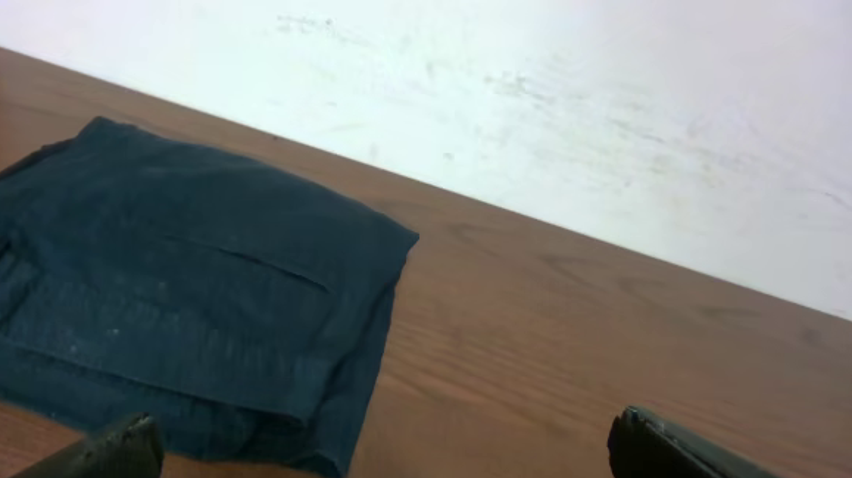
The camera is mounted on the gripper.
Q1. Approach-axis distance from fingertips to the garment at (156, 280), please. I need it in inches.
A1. around 6.6 inches

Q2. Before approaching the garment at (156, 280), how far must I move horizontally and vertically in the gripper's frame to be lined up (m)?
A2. 0.130 metres left, 0.054 metres down

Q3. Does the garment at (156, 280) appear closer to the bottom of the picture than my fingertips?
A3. no

